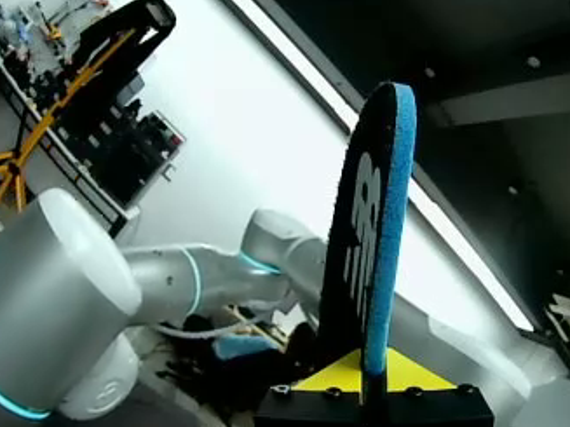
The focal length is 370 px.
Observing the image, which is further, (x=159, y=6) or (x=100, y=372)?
(x=159, y=6)

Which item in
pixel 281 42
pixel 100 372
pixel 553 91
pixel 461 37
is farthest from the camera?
pixel 281 42

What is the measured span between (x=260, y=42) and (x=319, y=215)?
1.663m

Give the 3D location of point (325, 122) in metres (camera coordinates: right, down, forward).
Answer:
(0.348, -0.827, 3.295)

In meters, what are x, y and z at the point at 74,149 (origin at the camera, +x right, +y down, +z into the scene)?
(-1.591, -0.448, 2.379)

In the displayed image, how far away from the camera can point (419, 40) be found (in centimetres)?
278.6

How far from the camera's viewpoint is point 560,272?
3.379 metres

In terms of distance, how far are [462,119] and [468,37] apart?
0.699 metres

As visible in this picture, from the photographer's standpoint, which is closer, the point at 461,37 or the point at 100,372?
the point at 100,372

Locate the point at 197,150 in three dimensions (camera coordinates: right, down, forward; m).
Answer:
(-0.742, -0.509, 2.998)

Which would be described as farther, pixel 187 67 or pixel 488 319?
pixel 488 319

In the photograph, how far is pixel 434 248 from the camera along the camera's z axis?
3.655 meters

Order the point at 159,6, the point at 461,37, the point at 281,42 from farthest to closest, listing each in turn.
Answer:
the point at 281,42, the point at 461,37, the point at 159,6

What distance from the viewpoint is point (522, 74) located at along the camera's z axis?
186.4 centimetres

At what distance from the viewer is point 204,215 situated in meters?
3.052

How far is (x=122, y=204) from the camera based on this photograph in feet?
8.257

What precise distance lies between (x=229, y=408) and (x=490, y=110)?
112.73 inches

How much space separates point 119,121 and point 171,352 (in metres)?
1.835

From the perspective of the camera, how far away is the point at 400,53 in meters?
2.997

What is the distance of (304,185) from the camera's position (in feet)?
10.734

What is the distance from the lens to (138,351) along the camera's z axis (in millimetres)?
2489

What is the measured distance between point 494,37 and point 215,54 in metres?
2.258

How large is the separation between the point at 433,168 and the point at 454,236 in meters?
0.780
